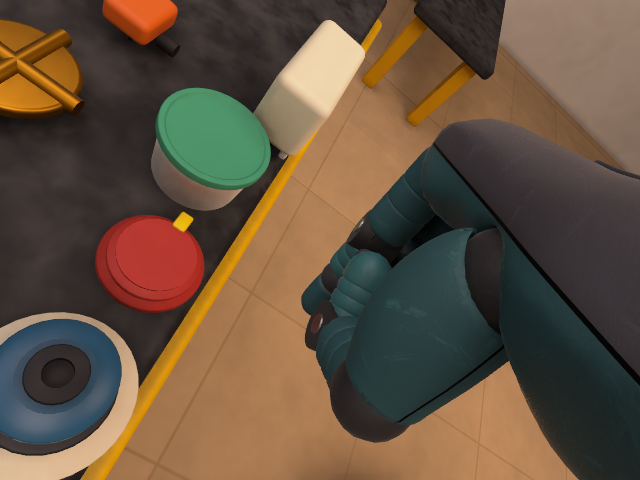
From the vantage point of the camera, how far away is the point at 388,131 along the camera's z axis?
2.043 m

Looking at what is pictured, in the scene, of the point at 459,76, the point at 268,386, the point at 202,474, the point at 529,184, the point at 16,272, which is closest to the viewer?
the point at 529,184

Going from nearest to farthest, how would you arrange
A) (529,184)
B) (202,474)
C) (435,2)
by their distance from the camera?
(529,184), (202,474), (435,2)

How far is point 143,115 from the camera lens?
0.421 meters

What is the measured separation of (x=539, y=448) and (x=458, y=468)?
0.485 meters

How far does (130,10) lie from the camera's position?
0.407 m

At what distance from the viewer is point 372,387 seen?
0.094 meters

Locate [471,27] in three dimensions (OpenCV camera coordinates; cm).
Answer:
(67.1, -94.1, 186.4)

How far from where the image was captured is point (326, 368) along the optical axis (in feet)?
0.397

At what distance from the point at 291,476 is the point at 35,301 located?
1.014 meters

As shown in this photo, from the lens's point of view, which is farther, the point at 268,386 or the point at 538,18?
the point at 538,18

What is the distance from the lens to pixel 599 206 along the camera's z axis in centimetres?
6.4

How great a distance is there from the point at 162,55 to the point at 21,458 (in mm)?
397

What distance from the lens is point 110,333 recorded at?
0.314 metres

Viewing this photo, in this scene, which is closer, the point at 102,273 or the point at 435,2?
the point at 102,273

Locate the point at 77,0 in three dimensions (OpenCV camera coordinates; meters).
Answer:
(-0.251, -0.248, 0.435)

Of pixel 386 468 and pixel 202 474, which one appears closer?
pixel 202 474

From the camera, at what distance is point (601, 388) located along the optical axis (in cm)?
5.3

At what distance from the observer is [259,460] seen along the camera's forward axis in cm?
109.7

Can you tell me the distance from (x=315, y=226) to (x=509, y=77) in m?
2.531

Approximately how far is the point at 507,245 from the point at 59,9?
508 mm

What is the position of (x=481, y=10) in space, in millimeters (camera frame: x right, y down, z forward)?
(779, -1107, 2032)

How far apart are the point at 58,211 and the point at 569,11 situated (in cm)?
381.9
